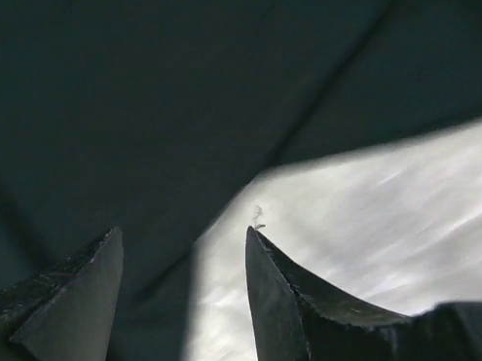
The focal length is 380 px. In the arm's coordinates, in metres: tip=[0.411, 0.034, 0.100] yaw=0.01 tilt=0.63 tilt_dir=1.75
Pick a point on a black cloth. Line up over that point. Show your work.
Black cloth: at (64, 100)
Spot straight below the gripper: (207, 186)
Gap right in the picture ≈ -0.086 m
Gap up in the picture ≈ 0.051 m
Picture right, in the arm's axes = (cos(yaw), sin(yaw)) = (cos(0.01), sin(0.01)) = (1.000, 0.010)
Picture up, in the arm's axes = (-sin(yaw), cos(yaw)) = (-0.010, 1.000)
Move = gap right × picture right + gap up × picture up = -0.086 × (1.000, 0.010) + 0.051 × (-0.010, 1.000) = (-0.087, 0.050) m
New position = tip + move = (0.411, 0.034) + (-0.087, 0.050) = (0.324, 0.084) m
Length of the move = √((-0.087)² + 0.050²) = 0.100 m
Lined up already (within 0.02 m)? 0.100 ≥ 0.02, so no
